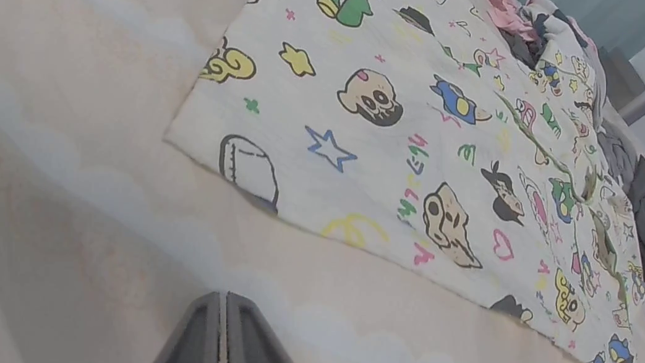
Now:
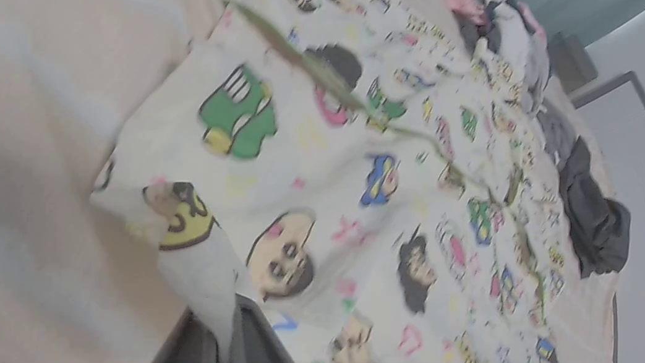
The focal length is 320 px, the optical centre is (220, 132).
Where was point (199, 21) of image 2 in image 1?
[208, 41]
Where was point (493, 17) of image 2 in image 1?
[543, 32]
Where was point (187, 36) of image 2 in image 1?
[191, 58]
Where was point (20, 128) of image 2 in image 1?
out of view
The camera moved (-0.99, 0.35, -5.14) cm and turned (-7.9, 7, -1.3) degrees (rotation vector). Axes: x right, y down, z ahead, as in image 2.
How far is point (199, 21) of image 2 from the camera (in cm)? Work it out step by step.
In image 1: (208, 41)
Lens distortion: small
With the camera's turn undone = (208, 41) rotated by (7.9, -7, 1.3) degrees = (170, -11)
Shift in y = -11 − 21 = -32 px
Pixels from centre = -11 − 132 = -143 px
Depth = (focal length × move down − pixels from centre × move ahead) ÷ shift = (320 × 0.35 − (-143) × (-5.14)) ÷ (-32) = (112 − 735.02) ÷ (-32) = -623.02 ÷ (-32) = 19.5 cm
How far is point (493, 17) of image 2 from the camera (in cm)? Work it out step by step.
In image 1: (543, 32)
Lens distortion: too large to triangulate
Estimated depth ≈ 48.8 cm
